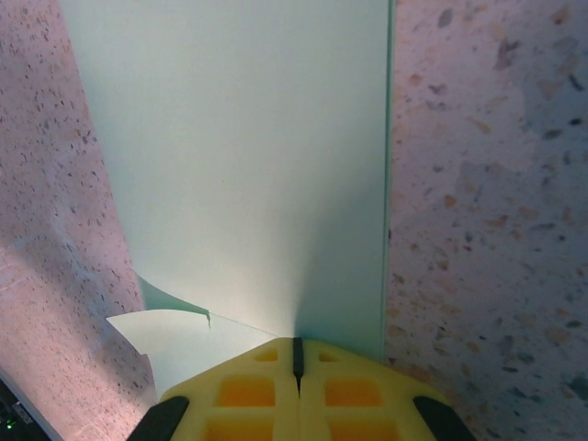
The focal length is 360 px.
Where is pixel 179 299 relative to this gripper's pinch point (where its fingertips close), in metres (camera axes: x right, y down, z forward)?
(-0.041, -0.009, 0.030)

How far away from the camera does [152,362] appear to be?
0.503 feet

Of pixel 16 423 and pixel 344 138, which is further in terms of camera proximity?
pixel 16 423

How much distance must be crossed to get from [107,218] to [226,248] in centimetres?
6.4

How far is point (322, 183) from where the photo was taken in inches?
2.87

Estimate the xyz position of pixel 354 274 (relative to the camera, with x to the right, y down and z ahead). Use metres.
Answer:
(0.012, 0.011, 0.076)

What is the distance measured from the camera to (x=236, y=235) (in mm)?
94

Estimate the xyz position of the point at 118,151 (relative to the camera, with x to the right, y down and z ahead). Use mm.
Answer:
(-57, -23, 115)

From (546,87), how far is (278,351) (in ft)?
0.226

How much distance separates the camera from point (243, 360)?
7.6 cm

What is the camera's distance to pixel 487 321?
0.062 m

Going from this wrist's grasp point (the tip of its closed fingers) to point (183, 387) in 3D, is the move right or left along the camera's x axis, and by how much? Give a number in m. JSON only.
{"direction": "left", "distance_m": 0.022}

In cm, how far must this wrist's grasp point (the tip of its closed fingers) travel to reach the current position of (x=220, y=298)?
3.1

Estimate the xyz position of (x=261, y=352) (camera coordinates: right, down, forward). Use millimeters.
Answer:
(-8, 29, 81)

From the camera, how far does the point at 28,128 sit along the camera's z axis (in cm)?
15.0

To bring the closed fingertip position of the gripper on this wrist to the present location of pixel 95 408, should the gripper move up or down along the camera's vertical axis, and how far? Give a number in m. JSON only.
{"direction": "down", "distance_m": 0.089}

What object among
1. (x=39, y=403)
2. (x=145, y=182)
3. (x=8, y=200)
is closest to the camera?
(x=145, y=182)

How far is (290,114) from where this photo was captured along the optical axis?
72mm

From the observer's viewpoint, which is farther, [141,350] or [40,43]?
[141,350]

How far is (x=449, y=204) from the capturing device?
6.0 centimetres

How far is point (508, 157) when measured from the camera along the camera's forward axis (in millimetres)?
53

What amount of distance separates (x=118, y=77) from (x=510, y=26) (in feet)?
0.318

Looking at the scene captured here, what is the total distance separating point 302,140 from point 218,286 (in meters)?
0.055

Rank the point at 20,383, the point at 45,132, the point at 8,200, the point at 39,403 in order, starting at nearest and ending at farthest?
the point at 45,132 < the point at 8,200 < the point at 39,403 < the point at 20,383

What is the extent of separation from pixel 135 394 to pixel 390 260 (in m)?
0.171

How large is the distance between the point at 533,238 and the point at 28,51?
0.165 m
